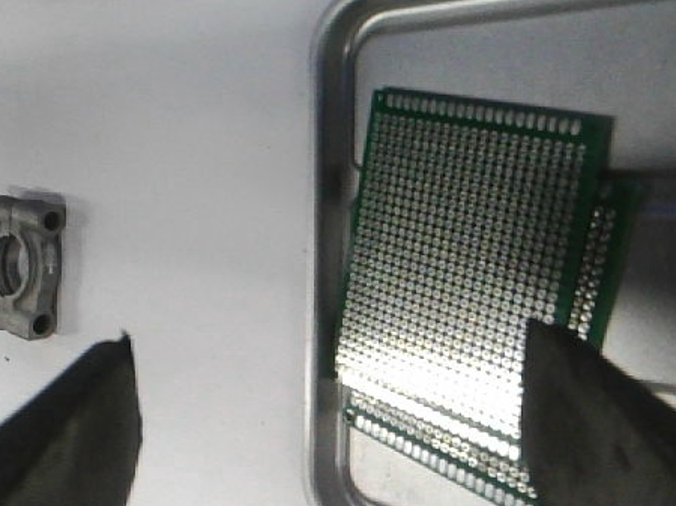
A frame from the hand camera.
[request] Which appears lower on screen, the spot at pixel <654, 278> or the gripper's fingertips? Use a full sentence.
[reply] The gripper's fingertips are lower in the photo.
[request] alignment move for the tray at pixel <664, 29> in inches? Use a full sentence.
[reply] The end effector points straight at the tray after shifting 2.8 inches right and 1.8 inches up.
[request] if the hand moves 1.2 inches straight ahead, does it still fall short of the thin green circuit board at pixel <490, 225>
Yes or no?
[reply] Yes.
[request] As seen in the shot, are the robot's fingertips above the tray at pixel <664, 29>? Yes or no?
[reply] No.
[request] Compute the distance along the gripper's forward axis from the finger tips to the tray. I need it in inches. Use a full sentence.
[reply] Ignoring sideways offset, the tray is ahead of the fingertips along the gripper's axis by 2.4 inches.
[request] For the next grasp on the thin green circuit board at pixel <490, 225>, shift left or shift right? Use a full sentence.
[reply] In this image, the thin green circuit board at pixel <490, 225> sits on the gripper's right.
